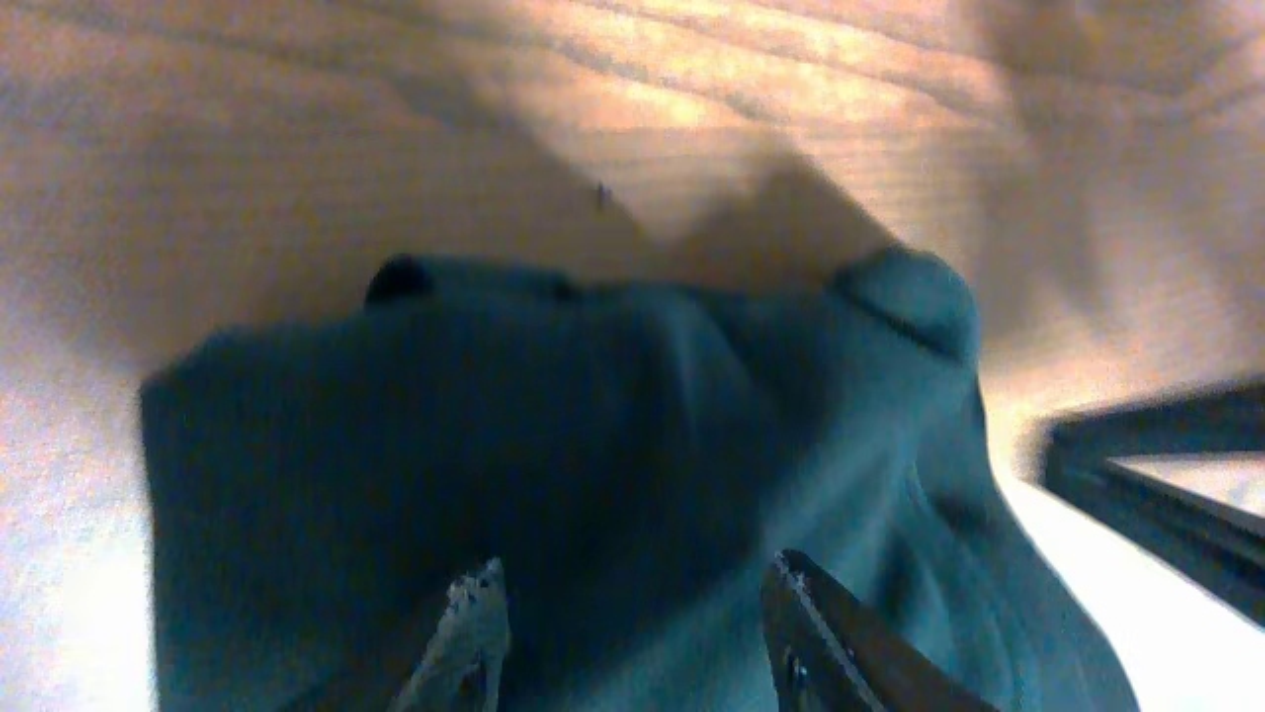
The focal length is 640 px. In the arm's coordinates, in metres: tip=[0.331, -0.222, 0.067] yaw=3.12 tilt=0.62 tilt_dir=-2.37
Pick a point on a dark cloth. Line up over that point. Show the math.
Dark cloth: at (340, 485)
Where the gripper would land: (499, 481)
Gap right in the picture ≈ -0.037 m
Gap up in the picture ≈ 0.006 m
Picture right, in the arm's axes = (cos(yaw), sin(yaw)) = (cos(3.12), sin(3.12)) = (-1.000, 0.022)
Picture up, in the arm's axes = (-sin(yaw), cos(yaw)) = (-0.022, -1.000)
Move = gap right · picture right + gap up · picture up = -0.037 · (-1.000, 0.022) + 0.006 · (-0.022, -1.000) = (0.037, -0.007) m
Target = tip + move = (0.331, -0.222) + (0.037, -0.007) = (0.368, -0.229) m
Length of the move = √(0.037² + (-0.007)²) = 0.038 m
Lined up before the move (within 0.02 m)? 0.038 ≥ 0.02, so no
